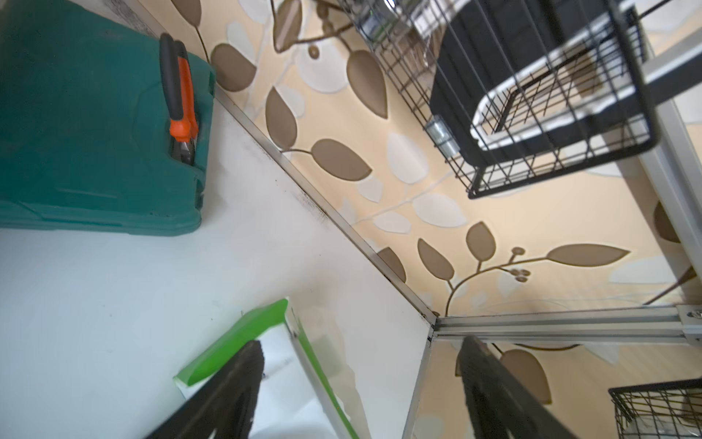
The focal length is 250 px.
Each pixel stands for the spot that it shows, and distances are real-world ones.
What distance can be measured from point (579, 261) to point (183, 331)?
0.555 metres

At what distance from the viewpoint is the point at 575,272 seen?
382mm

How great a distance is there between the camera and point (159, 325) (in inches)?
11.38

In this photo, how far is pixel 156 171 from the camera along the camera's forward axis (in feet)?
0.952

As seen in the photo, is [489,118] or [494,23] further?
[489,118]

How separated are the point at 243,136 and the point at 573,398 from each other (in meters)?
0.629

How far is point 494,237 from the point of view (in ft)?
1.330

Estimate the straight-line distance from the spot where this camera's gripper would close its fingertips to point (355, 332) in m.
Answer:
0.382

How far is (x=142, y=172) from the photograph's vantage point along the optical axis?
0.281 m

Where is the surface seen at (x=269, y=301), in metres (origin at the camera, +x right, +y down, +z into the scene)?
(-0.133, 0.123, 0.373)

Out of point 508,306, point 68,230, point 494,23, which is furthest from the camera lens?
point 508,306

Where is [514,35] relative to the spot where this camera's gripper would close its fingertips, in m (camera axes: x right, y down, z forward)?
(0.074, -0.130, 0.021)

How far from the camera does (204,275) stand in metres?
0.332

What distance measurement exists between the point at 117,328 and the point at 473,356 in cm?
35.9

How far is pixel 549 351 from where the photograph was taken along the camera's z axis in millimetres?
392

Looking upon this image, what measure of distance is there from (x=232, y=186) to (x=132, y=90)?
0.158 metres

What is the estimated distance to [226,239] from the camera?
364 mm

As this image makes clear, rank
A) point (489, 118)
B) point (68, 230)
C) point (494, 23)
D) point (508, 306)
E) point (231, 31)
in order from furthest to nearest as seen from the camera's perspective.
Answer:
point (508, 306), point (231, 31), point (68, 230), point (489, 118), point (494, 23)

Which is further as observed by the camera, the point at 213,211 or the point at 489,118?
the point at 213,211

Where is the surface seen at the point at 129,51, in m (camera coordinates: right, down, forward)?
(-0.293, -0.196, 0.316)

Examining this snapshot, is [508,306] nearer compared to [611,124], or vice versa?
[611,124]

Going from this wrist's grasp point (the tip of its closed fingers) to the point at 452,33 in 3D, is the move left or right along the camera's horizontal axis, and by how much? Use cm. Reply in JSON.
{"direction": "right", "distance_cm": 4.8}

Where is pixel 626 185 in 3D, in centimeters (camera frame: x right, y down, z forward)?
(31.0, -3.1, 28.2)

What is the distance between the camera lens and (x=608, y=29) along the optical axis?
0.347 ft

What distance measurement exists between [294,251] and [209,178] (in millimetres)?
171

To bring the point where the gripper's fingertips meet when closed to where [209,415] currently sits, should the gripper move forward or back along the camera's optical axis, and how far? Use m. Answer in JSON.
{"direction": "back", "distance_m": 0.028}

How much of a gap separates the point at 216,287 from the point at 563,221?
19.17 inches
